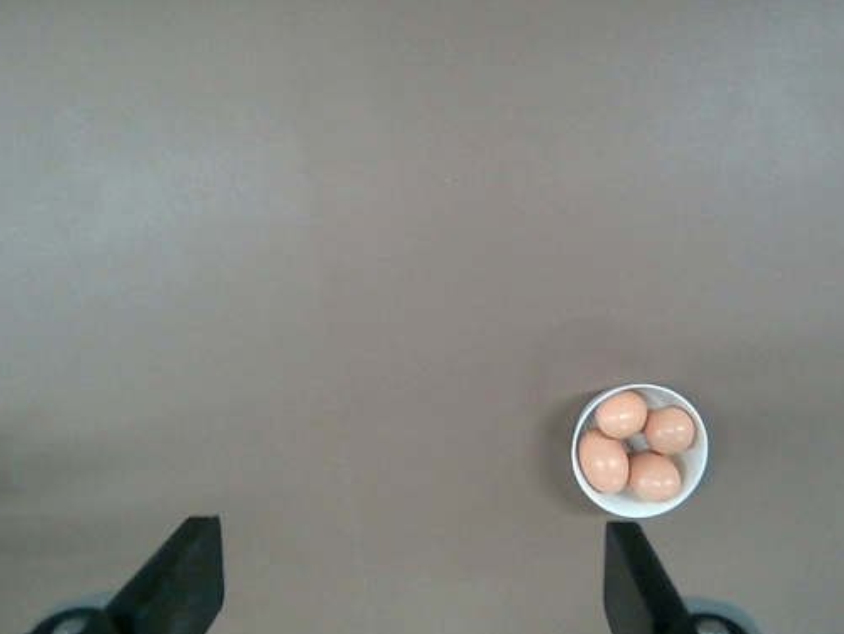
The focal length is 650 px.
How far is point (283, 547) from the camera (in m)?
0.610
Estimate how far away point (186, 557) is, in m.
0.129
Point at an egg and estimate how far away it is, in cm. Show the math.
Location: (602, 456)
Endpoints: (603, 434), (603, 493)
Size in the image = 493 - 434 = 59 px
Actual size ≈ 5.0 cm
Distance = focal length * actual size / size in the image = 650 * 5.0 / 59 = 55.1 cm
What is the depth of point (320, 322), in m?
0.592
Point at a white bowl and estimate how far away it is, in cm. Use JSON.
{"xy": [624, 505], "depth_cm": 56.4}
